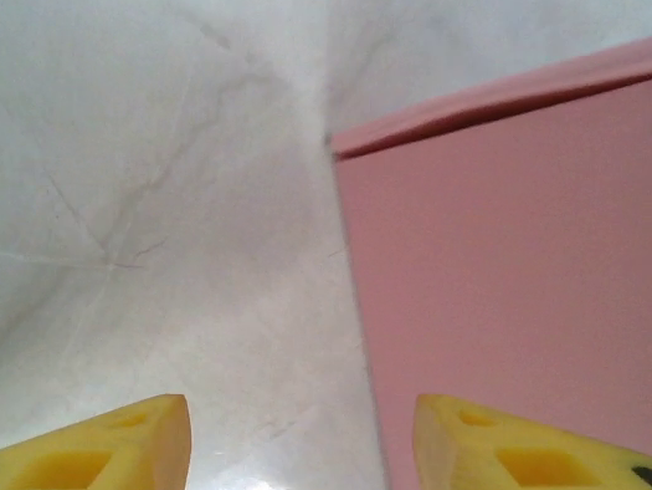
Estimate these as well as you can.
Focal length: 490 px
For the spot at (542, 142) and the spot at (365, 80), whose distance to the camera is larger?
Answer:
the spot at (365, 80)
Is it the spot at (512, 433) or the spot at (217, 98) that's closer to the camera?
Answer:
the spot at (512, 433)
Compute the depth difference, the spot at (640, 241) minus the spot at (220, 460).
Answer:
-40 mm
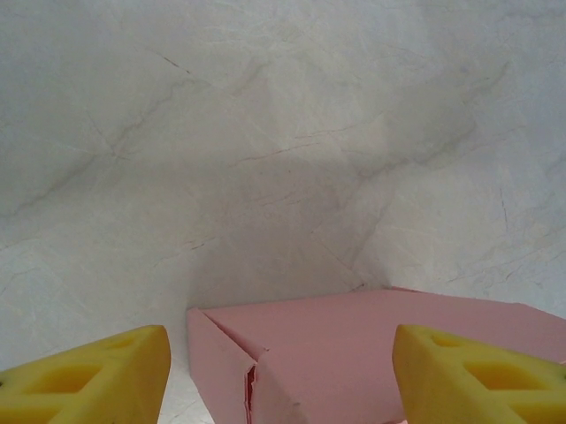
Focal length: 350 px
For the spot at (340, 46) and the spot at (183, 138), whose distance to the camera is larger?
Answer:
the spot at (340, 46)
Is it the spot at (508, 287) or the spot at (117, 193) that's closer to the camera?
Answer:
the spot at (117, 193)
